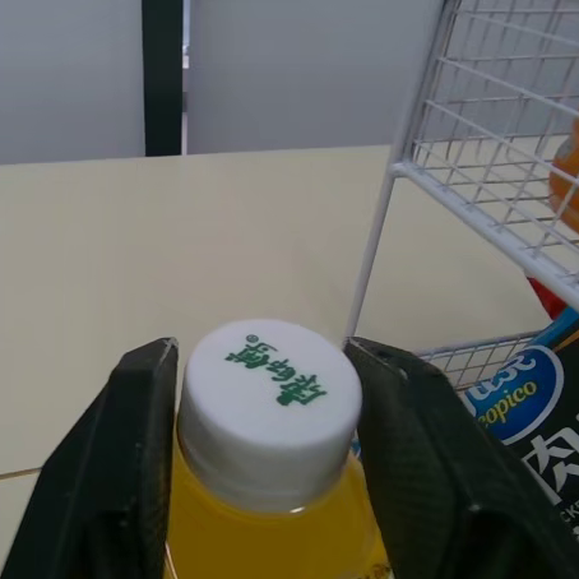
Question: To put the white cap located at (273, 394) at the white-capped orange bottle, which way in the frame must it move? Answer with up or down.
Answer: down

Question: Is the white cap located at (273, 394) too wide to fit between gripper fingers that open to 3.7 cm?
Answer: no

